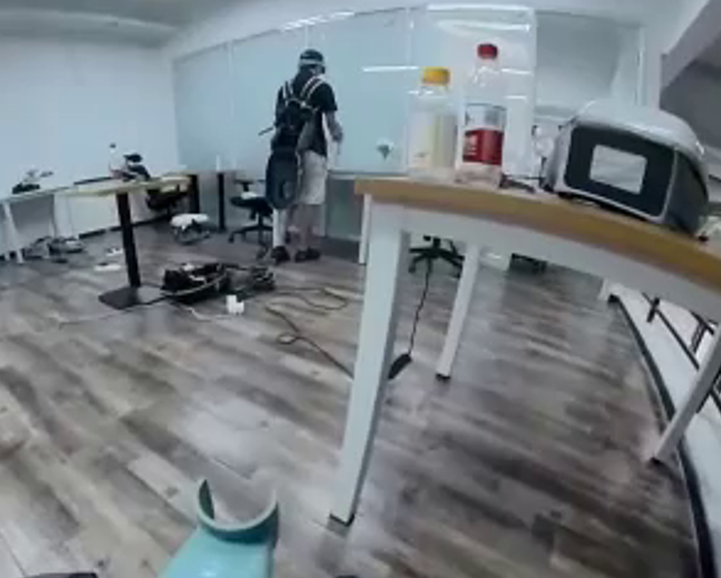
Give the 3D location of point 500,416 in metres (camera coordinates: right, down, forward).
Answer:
(0.553, 0.452, 1.425)

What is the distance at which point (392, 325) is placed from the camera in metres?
0.67

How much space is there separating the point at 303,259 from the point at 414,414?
2258mm

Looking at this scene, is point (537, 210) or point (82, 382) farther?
point (82, 382)

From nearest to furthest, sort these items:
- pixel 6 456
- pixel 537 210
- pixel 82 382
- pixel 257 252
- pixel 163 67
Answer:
pixel 537 210 < pixel 6 456 < pixel 82 382 < pixel 257 252 < pixel 163 67

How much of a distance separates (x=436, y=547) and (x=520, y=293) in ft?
8.64

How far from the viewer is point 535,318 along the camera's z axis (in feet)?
8.56

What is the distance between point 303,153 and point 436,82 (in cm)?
267.5

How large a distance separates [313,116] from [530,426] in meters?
2.60

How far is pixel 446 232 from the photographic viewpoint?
0.58 meters

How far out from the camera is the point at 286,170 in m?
3.08

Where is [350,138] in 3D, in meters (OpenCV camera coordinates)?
(-0.046, -1.579, 4.116)

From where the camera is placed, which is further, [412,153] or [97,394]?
[97,394]

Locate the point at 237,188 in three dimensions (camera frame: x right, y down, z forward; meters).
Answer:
(-1.421, -1.286, 4.515)

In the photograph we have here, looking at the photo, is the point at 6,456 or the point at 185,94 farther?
the point at 185,94

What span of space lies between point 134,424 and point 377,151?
3580mm

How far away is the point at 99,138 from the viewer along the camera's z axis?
4079 millimetres

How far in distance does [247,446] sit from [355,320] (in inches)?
46.36

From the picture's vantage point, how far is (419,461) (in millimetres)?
1106

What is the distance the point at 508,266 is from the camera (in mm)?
3956

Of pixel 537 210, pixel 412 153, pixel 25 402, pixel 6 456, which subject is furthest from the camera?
pixel 25 402

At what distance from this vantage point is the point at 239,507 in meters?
0.80

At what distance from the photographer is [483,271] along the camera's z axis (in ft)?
12.00
